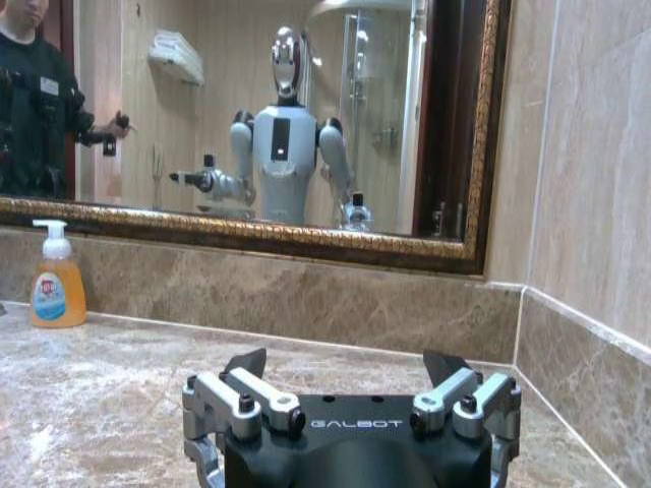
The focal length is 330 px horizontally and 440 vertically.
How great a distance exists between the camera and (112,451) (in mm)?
374

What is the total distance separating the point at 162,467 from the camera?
0.361 m

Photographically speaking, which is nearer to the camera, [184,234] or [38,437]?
[38,437]

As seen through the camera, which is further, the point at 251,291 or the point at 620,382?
the point at 251,291

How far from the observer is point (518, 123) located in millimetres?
652

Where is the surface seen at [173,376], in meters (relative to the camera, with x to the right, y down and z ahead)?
(-0.247, 0.149, 0.522)

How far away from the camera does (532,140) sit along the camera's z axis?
2.116 feet

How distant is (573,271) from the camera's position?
0.528 m

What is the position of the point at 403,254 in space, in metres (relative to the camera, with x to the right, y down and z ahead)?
(0.148, 0.005, 0.659)

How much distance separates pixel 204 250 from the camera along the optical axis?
691mm

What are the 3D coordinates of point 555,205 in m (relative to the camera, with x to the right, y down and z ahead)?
(0.402, -0.061, 0.583)

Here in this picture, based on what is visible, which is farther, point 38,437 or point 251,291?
point 251,291

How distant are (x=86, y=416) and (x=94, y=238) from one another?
15.30 inches

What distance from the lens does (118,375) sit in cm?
51.3

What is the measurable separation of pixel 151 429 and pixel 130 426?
2.7cm

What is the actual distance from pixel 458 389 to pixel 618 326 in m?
0.443

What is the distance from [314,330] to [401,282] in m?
0.193

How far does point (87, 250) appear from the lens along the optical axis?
0.710m

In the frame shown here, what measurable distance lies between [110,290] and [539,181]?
2.957 ft

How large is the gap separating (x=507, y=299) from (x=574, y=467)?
276mm

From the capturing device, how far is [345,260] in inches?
26.54
